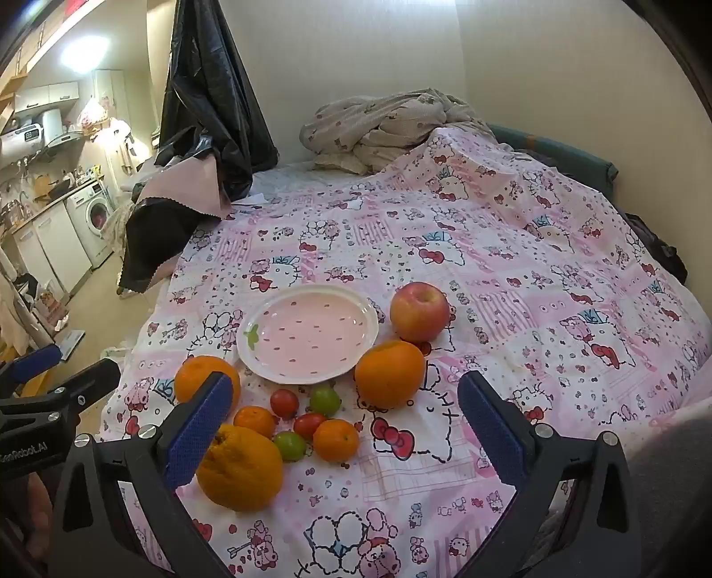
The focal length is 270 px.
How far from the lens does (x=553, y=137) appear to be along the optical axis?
0.848m

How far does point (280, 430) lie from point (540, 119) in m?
1.586

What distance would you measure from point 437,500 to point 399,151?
40.85 inches

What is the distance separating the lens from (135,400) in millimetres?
280

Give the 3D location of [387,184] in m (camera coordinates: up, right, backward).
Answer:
(0.393, 0.151, -0.906)

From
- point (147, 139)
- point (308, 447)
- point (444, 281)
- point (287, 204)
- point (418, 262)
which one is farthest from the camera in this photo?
point (147, 139)

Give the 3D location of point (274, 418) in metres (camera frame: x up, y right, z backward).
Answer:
(-0.142, -0.081, -0.288)

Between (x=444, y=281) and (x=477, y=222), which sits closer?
(x=444, y=281)

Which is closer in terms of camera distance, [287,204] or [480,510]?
[480,510]

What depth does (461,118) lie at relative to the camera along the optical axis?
90.9cm

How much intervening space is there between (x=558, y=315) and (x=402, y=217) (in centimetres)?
43.9

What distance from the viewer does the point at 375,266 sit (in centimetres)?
51.8

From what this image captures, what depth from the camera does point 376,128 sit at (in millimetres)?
982

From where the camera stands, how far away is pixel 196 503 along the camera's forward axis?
7.46 inches

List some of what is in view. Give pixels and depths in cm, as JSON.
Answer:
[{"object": "pink strawberry plate", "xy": [307, 334], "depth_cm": 39.9}]

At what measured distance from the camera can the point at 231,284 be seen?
50.3 centimetres

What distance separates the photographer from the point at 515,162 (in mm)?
664

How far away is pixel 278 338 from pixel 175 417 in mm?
325
